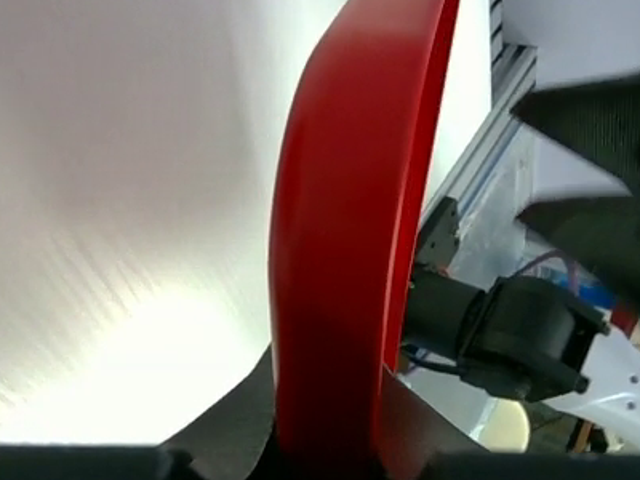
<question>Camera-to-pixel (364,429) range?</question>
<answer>72 mm</answer>
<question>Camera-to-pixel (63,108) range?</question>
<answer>219 mm</answer>
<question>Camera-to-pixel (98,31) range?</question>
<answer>222 mm</answer>
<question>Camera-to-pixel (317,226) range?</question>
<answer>63 mm</answer>
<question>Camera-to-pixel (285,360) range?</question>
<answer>70 mm</answer>
